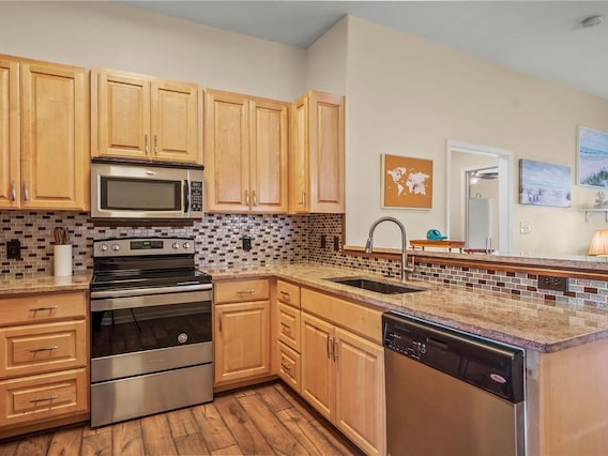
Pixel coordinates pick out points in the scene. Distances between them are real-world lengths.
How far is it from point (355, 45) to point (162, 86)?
1.52 m

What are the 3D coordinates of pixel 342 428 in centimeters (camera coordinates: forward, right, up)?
(199, 20, -107)

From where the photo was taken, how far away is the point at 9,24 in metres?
2.48

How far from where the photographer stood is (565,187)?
4.45 metres

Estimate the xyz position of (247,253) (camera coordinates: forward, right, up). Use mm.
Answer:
(3228, -488, -218)

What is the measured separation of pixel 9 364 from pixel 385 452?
202 cm

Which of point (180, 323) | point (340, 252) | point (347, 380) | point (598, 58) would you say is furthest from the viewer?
point (598, 58)

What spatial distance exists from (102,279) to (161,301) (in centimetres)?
44

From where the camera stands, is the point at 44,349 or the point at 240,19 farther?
the point at 240,19

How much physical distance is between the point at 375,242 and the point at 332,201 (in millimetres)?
502

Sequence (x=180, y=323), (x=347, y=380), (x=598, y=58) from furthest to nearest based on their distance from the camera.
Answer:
(x=598, y=58)
(x=180, y=323)
(x=347, y=380)

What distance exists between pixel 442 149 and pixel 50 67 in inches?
121

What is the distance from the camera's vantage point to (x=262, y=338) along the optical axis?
270cm

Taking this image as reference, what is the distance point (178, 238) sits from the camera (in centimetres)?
291

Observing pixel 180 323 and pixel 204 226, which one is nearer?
pixel 180 323

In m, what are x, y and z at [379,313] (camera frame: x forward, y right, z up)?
(1.72, 0.35, -0.39)

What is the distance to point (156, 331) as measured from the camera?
7.63ft

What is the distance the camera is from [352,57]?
117 inches

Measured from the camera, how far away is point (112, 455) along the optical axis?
1918 millimetres

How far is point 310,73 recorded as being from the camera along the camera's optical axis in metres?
3.44

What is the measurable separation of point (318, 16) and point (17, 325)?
2.95 m

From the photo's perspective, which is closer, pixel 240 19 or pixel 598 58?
pixel 240 19

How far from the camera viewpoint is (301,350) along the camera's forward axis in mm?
2396
